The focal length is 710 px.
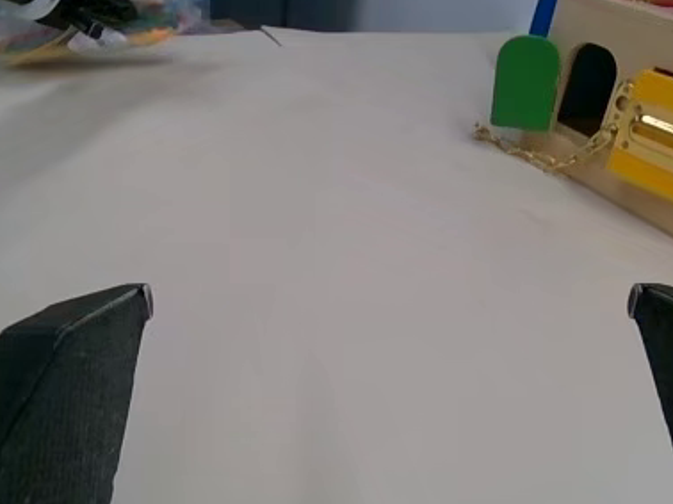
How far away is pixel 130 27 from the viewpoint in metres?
0.582

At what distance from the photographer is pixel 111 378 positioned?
87mm

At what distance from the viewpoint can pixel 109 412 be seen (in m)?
0.086

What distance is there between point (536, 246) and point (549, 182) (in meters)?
0.113

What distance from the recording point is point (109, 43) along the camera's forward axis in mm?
577

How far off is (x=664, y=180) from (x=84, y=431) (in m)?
0.464

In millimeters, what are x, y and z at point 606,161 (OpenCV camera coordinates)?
(195, -66, 509)

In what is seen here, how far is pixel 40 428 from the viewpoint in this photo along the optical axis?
0.066m

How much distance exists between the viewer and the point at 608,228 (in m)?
0.466

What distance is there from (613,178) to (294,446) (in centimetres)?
34.5

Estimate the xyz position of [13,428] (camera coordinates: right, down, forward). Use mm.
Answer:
(-28, 16, 62)

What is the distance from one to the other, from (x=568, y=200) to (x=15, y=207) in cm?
36.3

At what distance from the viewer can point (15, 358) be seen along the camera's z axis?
70 mm

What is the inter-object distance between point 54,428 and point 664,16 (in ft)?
1.627

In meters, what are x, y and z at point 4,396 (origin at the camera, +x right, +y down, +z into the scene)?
(-0.031, 0.013, 0.065)

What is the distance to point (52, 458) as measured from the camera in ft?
0.223

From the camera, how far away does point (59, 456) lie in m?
0.070
